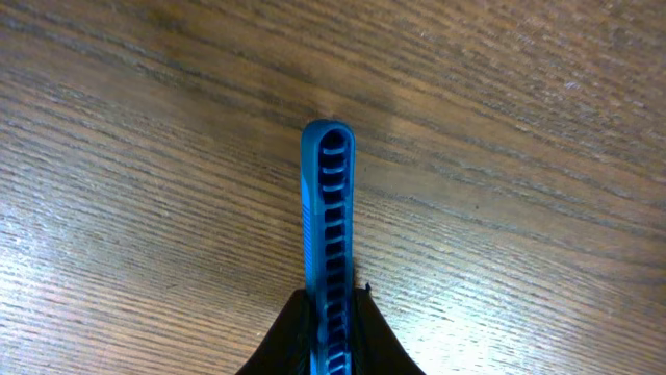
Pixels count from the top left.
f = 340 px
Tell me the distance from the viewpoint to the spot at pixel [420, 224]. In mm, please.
97 mm.

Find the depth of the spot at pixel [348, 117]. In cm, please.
The spot at pixel [348, 117] sits about 8.7 cm away.

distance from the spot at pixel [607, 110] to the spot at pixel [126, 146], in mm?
The distance is about 130 mm.

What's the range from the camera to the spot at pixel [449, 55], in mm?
Estimated at 86 mm.

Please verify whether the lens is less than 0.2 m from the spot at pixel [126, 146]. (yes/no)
Yes.

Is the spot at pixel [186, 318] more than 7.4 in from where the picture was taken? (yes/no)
No.

